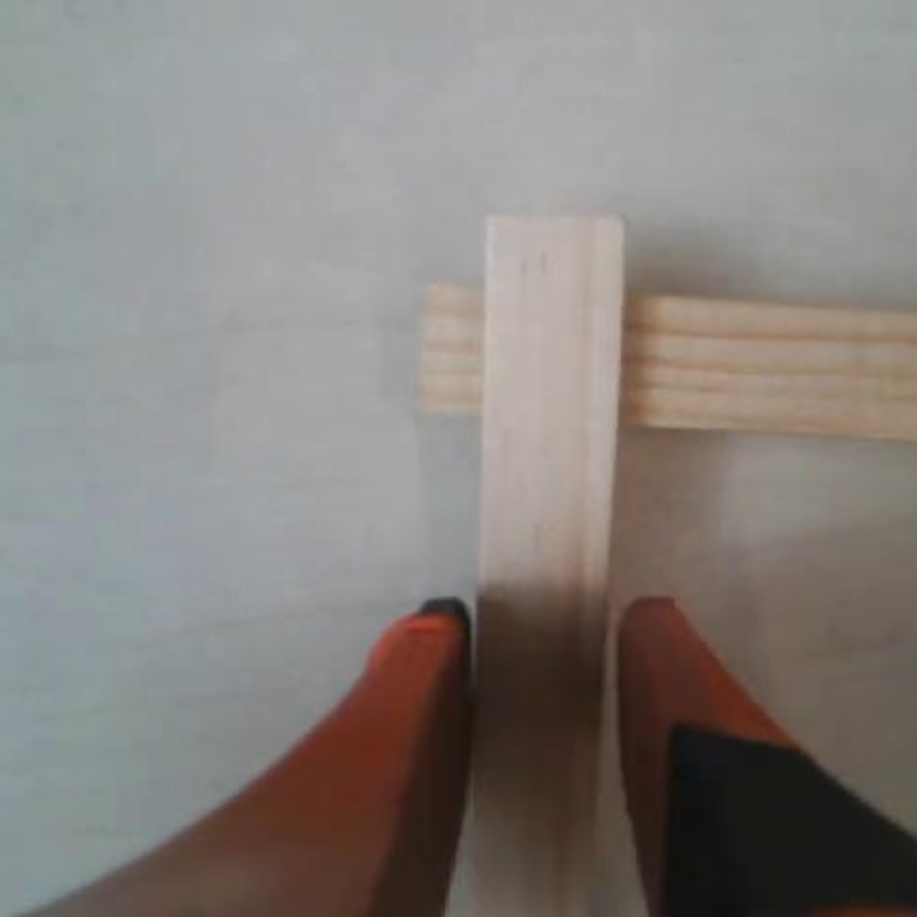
In the end effector frame, the vertical misalignment between the approach axis and the top stick near 553,421 is 0.03 m up.
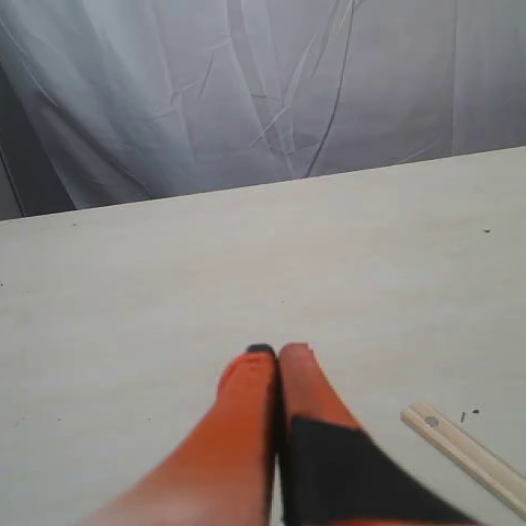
In the end effector frame, the vertical misalignment between the approach axis and the holed stick is 0.15 m down.
